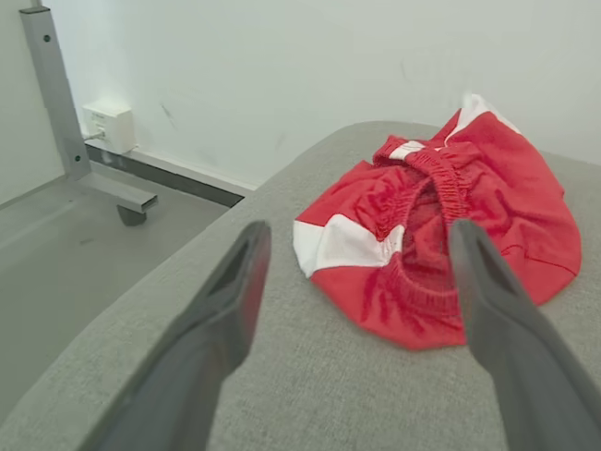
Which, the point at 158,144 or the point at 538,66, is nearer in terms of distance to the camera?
the point at 538,66

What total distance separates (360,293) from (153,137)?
0.822m

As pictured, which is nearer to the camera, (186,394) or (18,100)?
(186,394)

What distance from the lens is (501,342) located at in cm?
7.3

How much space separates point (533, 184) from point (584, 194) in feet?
0.284

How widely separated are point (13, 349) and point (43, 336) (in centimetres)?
3.9

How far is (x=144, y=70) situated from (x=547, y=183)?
0.807m

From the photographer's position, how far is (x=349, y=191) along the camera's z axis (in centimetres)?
30.3

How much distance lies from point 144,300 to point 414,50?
521 millimetres

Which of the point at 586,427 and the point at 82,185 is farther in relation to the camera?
the point at 82,185

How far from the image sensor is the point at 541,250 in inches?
10.59

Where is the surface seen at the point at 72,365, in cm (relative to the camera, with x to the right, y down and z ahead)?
(-12.5, 7.7, 25.9)

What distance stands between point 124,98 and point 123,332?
0.804 meters

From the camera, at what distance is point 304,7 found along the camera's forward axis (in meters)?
0.681

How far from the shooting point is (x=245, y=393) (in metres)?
0.227

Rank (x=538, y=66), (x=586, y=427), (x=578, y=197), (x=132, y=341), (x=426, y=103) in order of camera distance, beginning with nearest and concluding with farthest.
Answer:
(x=586, y=427), (x=132, y=341), (x=578, y=197), (x=538, y=66), (x=426, y=103)

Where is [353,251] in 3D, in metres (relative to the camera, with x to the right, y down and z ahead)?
(0.032, 0.016, 0.270)

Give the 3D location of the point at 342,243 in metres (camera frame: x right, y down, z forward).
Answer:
(0.026, 0.011, 0.271)

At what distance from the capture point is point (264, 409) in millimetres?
219

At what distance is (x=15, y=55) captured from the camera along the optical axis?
0.730 m

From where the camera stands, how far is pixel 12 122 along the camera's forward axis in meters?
0.758

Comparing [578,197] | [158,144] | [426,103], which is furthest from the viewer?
[158,144]

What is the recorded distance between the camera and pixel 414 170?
31.4 cm
